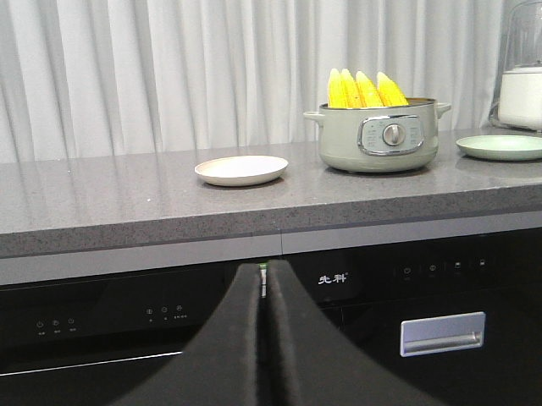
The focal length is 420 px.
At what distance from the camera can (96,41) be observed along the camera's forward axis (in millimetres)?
1204

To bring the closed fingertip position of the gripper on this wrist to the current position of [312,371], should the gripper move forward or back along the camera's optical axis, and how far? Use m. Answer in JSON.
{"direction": "back", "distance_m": 0.052}

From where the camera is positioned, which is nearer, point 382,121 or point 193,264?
point 193,264

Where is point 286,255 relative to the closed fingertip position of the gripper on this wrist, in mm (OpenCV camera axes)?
(42, 87, 595)

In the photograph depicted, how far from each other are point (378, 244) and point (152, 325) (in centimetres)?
40.8

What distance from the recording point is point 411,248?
739mm

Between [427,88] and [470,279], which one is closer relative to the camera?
[470,279]

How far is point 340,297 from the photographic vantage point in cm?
75.0

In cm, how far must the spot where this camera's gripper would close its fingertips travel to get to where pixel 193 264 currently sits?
60.0

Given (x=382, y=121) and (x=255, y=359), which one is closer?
(x=255, y=359)

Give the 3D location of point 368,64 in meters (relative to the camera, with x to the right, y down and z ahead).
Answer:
(0.324, -0.366, 1.281)

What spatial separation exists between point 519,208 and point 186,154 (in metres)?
0.82

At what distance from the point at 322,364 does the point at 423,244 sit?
2.382 ft

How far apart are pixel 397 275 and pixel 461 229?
13.4 cm

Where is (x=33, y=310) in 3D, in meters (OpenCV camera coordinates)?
(-0.365, 0.201, 0.685)

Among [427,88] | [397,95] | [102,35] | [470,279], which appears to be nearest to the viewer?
[470,279]

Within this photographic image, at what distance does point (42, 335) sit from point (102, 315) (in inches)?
3.97

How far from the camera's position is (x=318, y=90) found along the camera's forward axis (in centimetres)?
127.5

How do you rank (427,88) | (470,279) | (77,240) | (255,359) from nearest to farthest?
(255,359)
(77,240)
(470,279)
(427,88)

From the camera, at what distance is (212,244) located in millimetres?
693

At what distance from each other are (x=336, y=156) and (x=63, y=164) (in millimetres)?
769

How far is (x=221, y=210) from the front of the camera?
2.255ft

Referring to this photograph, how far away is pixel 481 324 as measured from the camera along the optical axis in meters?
0.80

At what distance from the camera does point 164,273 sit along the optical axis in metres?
0.70

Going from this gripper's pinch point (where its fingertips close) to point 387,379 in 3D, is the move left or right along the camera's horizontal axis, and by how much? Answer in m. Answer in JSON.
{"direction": "right", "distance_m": 0.019}

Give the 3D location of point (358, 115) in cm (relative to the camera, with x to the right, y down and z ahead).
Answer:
(18.3, -13.2, 79.6)

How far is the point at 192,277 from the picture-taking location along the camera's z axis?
0.71 metres
